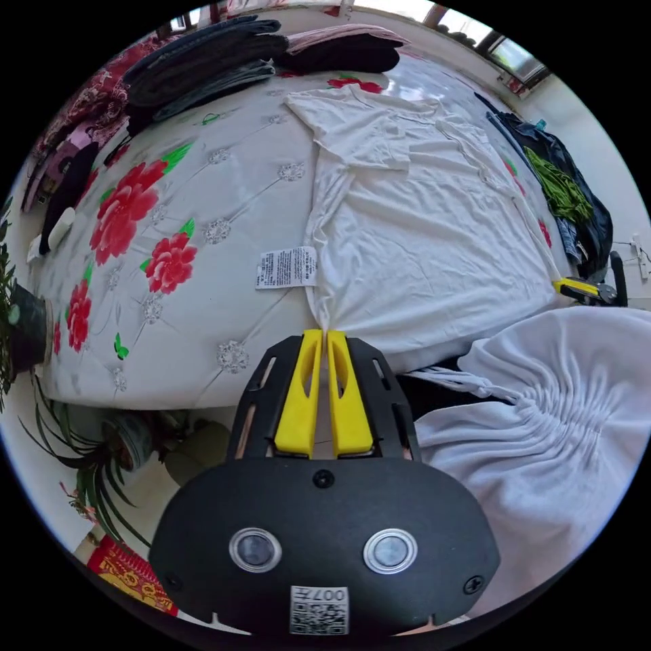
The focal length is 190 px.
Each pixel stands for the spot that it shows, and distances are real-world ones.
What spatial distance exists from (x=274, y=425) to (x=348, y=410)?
30 millimetres

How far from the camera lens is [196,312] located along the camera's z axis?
0.593 ft

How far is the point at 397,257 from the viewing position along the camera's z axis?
207mm

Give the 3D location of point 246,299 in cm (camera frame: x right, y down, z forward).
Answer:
(-8.5, -3.3, 18.7)

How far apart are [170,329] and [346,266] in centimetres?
21.4

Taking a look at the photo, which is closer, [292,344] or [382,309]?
[292,344]

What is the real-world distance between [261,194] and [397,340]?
241 mm

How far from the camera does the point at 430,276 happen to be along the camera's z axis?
0.21 meters

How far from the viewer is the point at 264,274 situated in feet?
0.62

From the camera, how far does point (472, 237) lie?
219mm

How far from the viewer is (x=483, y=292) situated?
8.41 inches

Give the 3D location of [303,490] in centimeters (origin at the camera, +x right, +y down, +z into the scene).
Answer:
(-0.7, 4.5, 4.3)

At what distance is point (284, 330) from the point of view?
0.622 ft

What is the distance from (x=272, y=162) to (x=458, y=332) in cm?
33.4

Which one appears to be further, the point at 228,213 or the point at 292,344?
the point at 228,213

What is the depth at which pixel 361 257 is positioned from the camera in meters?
0.20

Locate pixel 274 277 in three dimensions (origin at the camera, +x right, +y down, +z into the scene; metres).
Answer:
(-0.056, -0.055, 0.190)

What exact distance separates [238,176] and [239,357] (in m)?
0.23

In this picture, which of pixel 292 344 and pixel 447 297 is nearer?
pixel 292 344

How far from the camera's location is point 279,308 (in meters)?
0.19

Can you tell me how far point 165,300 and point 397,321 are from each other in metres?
0.27
